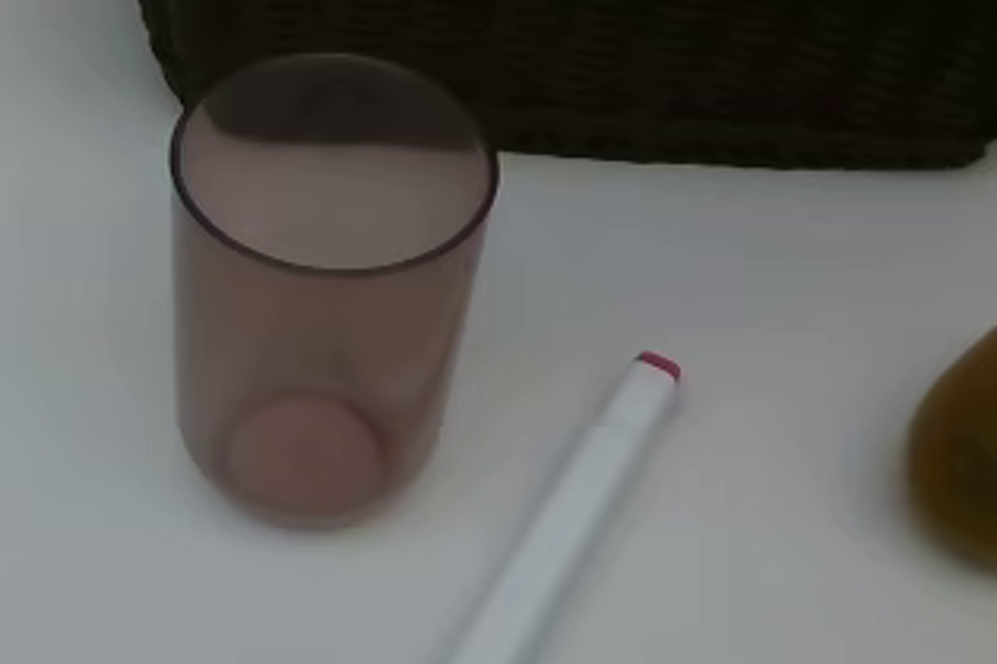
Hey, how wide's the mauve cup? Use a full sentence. To fit around the mauve cup, the fingers should spread 6.5 cm.
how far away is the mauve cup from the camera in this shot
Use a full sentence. From the viewpoint of this photo, the mauve cup is 43.3 cm away.
